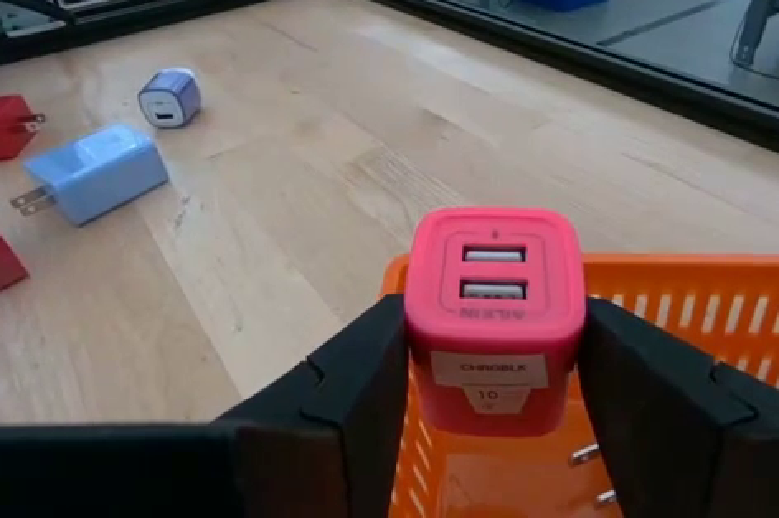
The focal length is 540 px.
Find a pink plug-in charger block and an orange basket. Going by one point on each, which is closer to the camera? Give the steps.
Pink plug-in charger block: at (495, 312), depth ≈ 9.6 cm
Orange basket: at (766, 320), depth ≈ 16.1 cm
Depths: 9.6 < 16.1
Answer: pink plug-in charger block
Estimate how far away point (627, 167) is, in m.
0.30
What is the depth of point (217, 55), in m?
0.48
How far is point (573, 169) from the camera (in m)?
0.30
